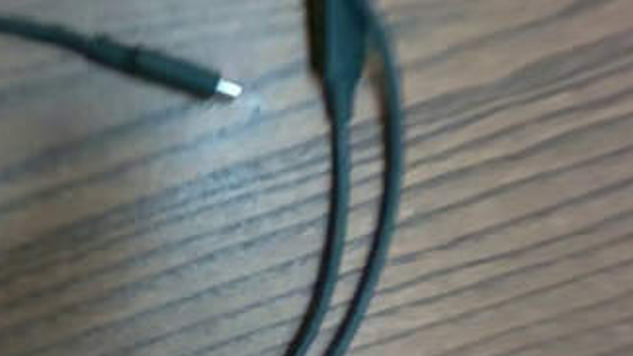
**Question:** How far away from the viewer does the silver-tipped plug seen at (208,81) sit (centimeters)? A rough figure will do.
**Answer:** Around 17 centimeters.

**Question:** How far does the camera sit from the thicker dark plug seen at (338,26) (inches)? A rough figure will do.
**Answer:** The depth is 7 inches.

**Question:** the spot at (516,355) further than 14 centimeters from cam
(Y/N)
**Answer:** Y

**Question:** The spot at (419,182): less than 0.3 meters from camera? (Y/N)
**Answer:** Y

